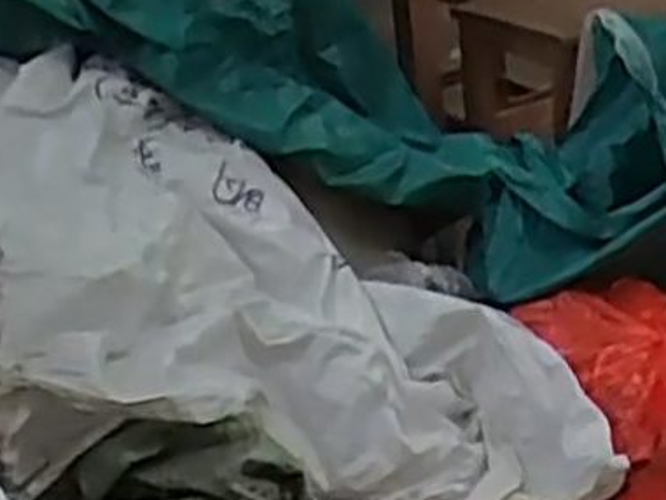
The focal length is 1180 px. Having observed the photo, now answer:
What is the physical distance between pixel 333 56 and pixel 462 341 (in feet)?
1.463

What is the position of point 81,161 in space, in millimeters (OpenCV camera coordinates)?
(-236, -83, 1135)

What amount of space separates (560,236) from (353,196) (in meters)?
0.232

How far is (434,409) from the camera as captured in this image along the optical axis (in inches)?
43.60

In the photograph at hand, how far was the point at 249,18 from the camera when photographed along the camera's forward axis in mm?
1326

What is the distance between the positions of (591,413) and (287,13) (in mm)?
601

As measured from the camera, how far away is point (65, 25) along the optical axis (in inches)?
50.60

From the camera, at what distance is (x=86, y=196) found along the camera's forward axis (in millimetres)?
1100

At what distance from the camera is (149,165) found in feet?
3.905

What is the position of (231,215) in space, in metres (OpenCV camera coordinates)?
(-0.101, -0.034, 1.196)

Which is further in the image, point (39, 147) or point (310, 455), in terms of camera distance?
point (39, 147)

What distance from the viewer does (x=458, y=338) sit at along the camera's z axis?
116.8 centimetres

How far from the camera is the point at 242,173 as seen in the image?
1241 mm

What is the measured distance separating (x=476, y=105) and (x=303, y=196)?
54.34 inches

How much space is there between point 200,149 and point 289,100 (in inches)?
5.76

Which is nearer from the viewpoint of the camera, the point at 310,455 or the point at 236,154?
the point at 310,455

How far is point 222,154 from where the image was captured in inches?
49.47

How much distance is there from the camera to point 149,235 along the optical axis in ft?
3.498

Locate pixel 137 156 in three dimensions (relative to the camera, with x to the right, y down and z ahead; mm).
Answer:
(-194, -93, 1192)

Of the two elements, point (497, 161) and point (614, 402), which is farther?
point (497, 161)

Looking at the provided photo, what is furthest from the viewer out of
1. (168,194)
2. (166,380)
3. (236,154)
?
(236,154)

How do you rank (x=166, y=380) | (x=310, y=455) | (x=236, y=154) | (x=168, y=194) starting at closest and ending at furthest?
(x=166, y=380) → (x=310, y=455) → (x=168, y=194) → (x=236, y=154)

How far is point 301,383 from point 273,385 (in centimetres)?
2.9
